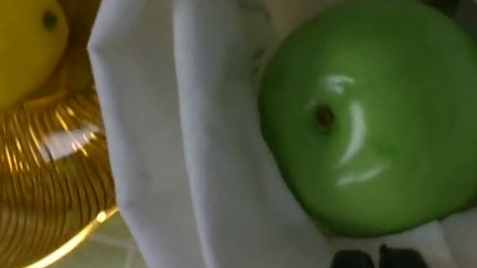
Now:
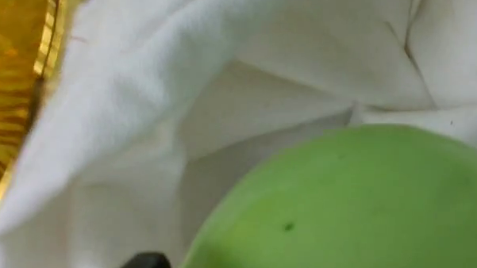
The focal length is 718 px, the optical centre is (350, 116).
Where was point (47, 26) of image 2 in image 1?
out of view
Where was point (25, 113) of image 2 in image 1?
hidden
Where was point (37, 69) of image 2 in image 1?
hidden
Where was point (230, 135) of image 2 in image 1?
hidden
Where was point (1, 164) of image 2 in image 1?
hidden
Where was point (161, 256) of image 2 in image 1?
on the gripper
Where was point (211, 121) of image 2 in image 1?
hidden
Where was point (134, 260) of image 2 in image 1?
on the gripper
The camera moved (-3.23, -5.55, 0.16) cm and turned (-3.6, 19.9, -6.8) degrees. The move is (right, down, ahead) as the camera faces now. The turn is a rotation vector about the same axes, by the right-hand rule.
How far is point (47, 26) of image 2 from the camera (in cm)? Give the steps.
In image 1: out of view, so can't triangulate
Depth by eye ≈ 25.4 cm
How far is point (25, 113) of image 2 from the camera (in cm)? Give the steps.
In image 1: hidden, so can't triangulate
Depth by eye ≈ 25.6 cm
